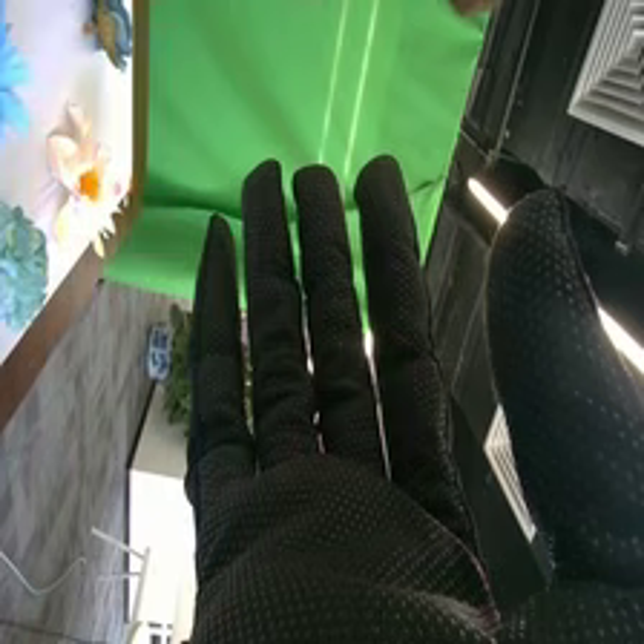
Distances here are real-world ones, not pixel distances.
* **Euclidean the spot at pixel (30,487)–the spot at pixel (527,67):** 3.08 m
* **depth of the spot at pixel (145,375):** 2.96 m
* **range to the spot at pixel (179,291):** 1.50 m
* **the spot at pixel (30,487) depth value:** 1.44 m
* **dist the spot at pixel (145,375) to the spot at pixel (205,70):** 2.23 m
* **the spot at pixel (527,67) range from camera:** 2.14 m
